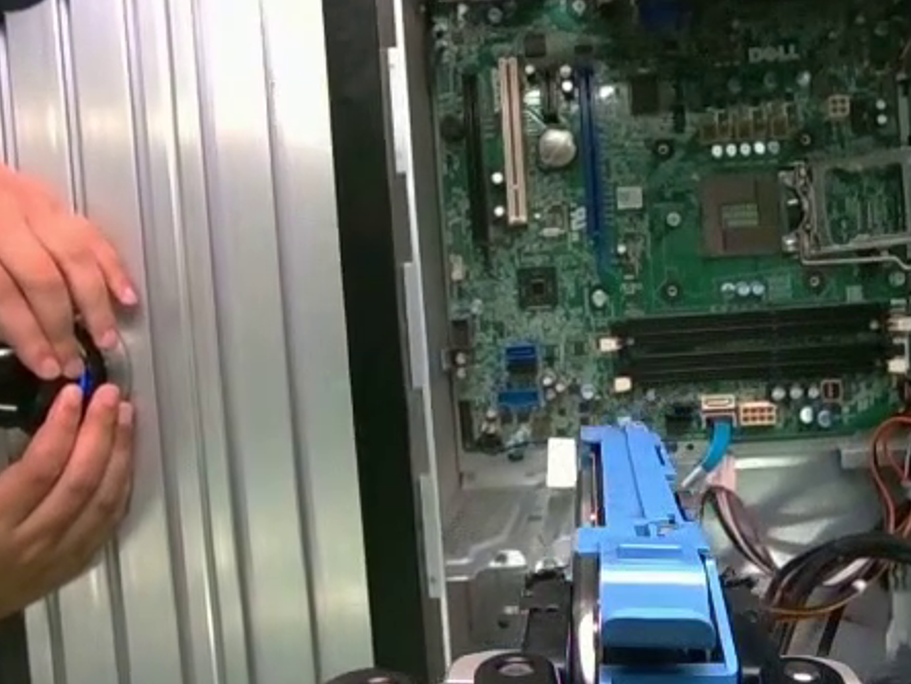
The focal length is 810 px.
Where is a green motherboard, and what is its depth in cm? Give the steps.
Pixel: (676, 206)
Endpoints: (673, 23), (690, 438)
Size in pixels = √((690 − 673)² + (438 − 23)²) = 415 px
Real size ≈ 21.9 cm
Depth = focal length × real size / size in pixels = 810 × 21.9 / 415 = 42.7 cm
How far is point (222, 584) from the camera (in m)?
0.465
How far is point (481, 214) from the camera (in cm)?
43.1
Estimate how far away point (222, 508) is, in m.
0.465
